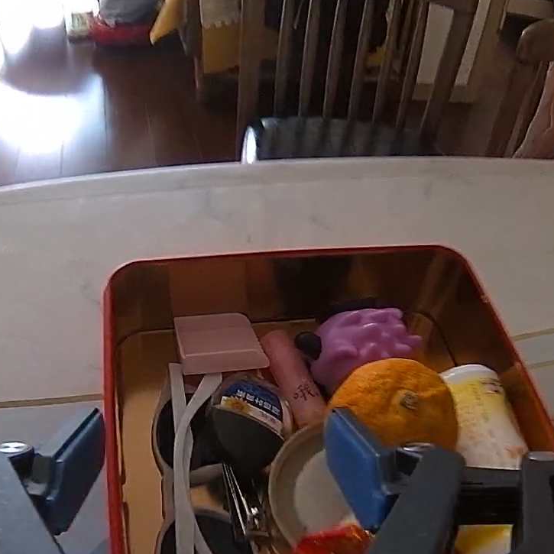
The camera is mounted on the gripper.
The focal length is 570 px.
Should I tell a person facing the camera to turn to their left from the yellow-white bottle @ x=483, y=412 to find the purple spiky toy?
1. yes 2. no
2. no
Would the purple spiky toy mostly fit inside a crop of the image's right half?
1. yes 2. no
1. yes
